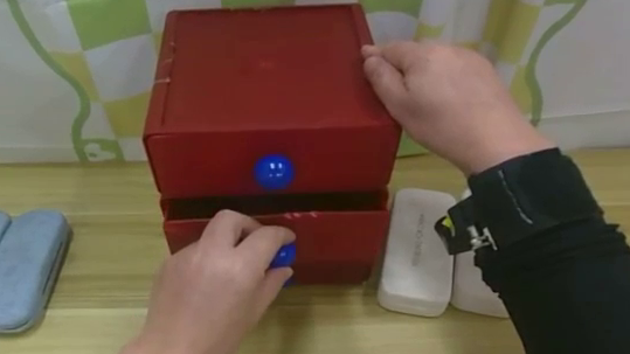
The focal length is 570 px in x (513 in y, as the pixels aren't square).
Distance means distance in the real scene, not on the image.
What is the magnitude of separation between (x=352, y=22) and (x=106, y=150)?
13.63 inches

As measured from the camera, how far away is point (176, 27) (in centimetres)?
52.6

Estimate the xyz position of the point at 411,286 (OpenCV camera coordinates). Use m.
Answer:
(0.089, 0.112, 0.530)

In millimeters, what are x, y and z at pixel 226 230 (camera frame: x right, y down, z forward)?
(-63, 42, 404)

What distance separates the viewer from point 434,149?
391 mm

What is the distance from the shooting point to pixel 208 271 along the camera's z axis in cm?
37.6

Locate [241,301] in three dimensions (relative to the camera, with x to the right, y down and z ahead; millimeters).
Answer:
(-49, 94, 380)

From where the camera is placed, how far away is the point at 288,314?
54.5 cm

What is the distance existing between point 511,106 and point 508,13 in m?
0.28

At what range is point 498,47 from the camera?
0.66 m

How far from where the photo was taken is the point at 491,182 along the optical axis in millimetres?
356

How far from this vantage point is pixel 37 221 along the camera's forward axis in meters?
0.58

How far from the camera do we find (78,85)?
0.60m

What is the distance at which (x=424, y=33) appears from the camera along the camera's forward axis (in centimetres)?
60.6
